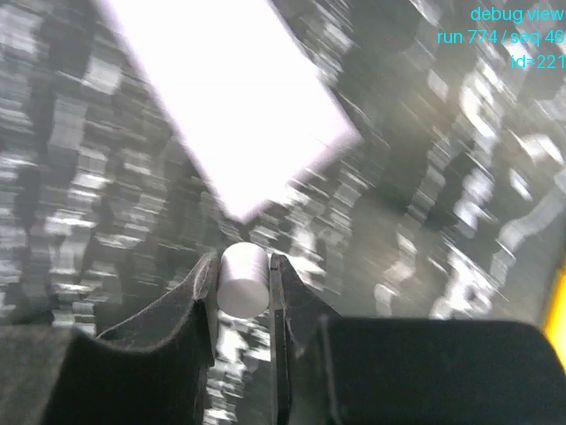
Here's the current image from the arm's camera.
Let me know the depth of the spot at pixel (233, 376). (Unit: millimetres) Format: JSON {"result_mm": 320}
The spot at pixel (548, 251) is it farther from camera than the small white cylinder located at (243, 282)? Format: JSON {"result": true}
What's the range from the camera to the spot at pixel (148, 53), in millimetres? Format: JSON {"result_mm": 303}
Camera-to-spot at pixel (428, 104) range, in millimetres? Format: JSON {"result_mm": 225}
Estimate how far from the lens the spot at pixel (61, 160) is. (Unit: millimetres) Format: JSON {"result_mm": 371}
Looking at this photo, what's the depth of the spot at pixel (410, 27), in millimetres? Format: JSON {"result_mm": 223}
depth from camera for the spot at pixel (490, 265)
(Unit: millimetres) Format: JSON {"result_mm": 225}
